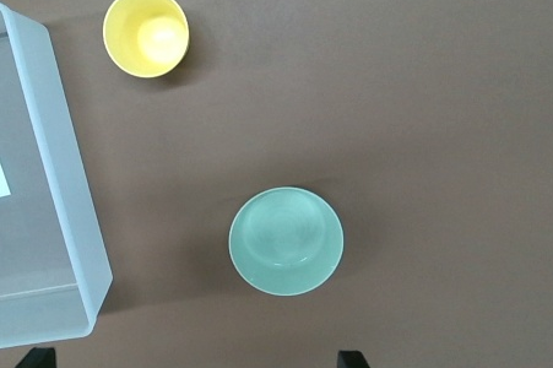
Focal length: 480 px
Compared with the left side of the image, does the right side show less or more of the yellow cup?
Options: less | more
less
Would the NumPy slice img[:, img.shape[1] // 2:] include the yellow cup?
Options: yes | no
no
